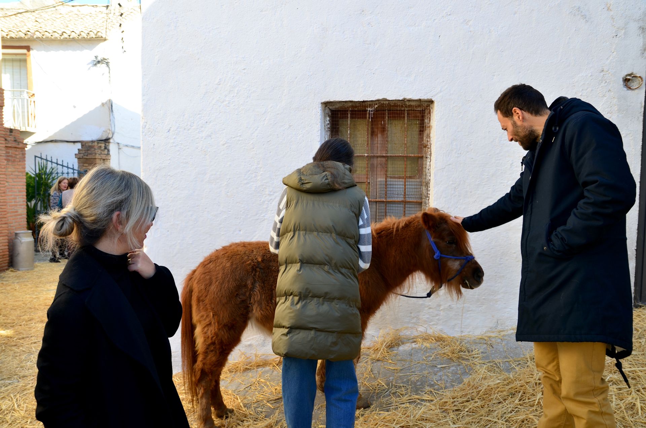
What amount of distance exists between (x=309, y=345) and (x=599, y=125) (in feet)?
6.16

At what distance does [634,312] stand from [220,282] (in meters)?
4.33

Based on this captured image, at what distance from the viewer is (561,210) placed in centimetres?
231

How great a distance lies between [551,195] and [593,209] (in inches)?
10.6

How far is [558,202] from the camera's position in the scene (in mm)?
2322

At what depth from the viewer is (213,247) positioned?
482cm

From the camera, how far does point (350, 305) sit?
2393 millimetres

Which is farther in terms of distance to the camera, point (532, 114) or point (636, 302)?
point (636, 302)

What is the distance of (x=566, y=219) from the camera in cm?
231

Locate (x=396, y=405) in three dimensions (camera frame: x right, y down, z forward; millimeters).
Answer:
(643, 1680, 3750)

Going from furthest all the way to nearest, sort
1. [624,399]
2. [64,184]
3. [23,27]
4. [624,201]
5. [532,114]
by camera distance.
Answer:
[23,27], [64,184], [624,399], [532,114], [624,201]

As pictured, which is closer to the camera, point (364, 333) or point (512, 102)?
point (512, 102)

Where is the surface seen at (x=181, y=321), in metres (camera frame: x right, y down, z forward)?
(-1.27, 0.97, 3.84)

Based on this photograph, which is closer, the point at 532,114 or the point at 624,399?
the point at 532,114

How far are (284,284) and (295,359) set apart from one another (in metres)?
0.45

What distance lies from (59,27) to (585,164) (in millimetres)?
21393

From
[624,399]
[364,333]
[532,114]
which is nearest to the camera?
[532,114]

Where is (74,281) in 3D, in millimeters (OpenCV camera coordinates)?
(-861, 235, 1482)

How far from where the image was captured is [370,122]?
4914 millimetres

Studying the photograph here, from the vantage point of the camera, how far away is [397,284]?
3785 millimetres

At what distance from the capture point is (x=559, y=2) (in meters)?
4.38

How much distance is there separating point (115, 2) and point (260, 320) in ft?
67.9

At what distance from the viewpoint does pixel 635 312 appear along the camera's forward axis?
4.59m
